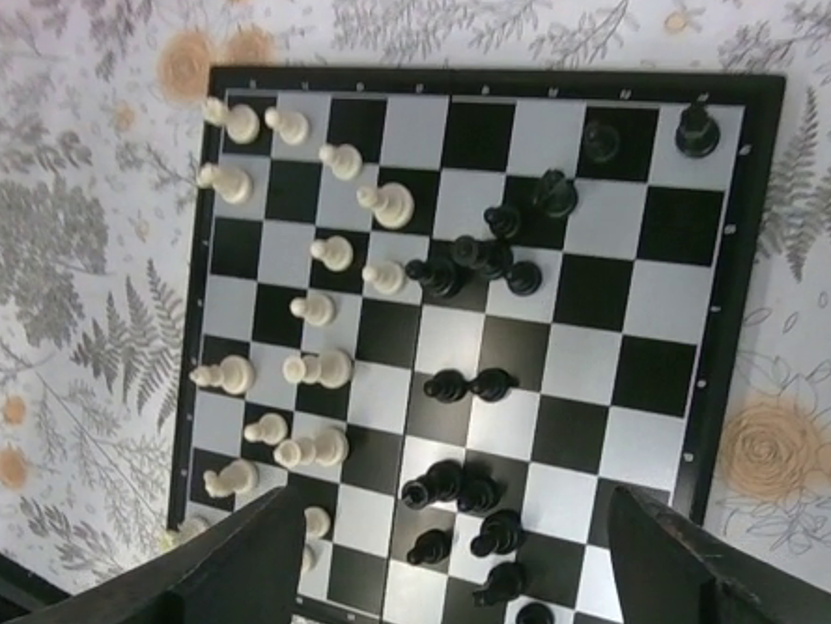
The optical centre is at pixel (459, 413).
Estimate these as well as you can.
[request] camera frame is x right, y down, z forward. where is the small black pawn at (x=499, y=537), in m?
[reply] [0.018, 0.056, 0.331]
